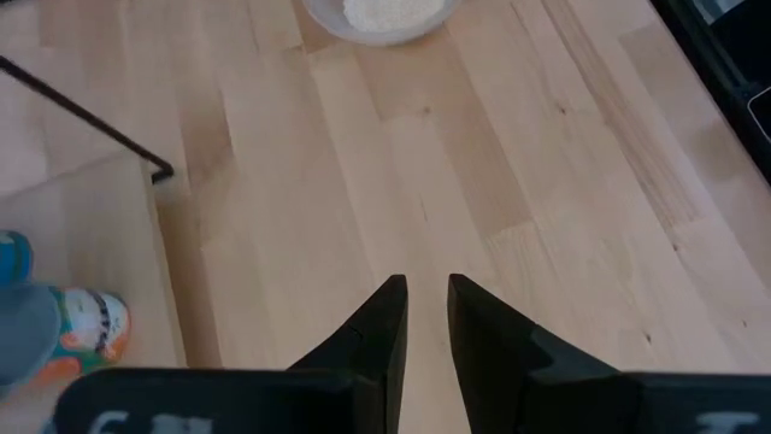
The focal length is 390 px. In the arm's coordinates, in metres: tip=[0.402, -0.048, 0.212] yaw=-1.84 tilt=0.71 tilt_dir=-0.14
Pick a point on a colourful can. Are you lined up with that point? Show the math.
Colourful can: pixel (66, 328)
Where the gripper would land if it went straight down: (432, 338)
Offset right in the image ~ -0.221 m
Offset up in the image ~ 0.000 m
Image right, in the arm's axes = (cos(yaw), sin(yaw)) = (cos(-1.84), sin(-1.84)) = (-0.266, -0.964)
Image up, in the arm's axes = (-sin(yaw), cos(yaw)) = (0.964, -0.266)
Move = offset right * image right + offset up * image up = -0.221 * (-0.266, -0.964) + 0.000 * (0.964, -0.266) = (0.059, 0.213) m
Target = tip + move = (0.402, -0.048) + (0.059, 0.213) = (0.461, 0.165) m
Distance to move = sqrt(0.059**2 + 0.213**2) = 0.221 m
Lined up (within 0.02 m)? 0.221 >= 0.02, so no
